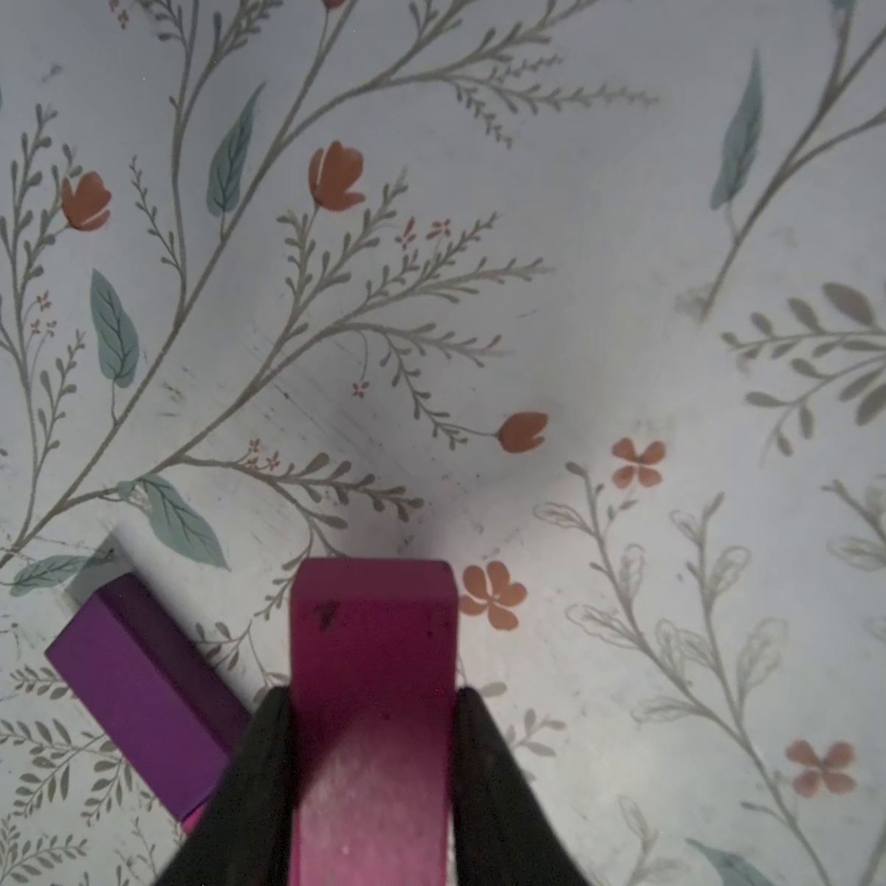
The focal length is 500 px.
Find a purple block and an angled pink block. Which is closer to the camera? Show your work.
Purple block: pixel (122, 656), depth: about 13.7 cm
Angled pink block: pixel (373, 610), depth: about 8.2 cm
Depths: 8.2 < 13.7
Answer: angled pink block
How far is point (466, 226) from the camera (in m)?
0.118
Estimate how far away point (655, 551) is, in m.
0.116
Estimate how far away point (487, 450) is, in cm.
12.2
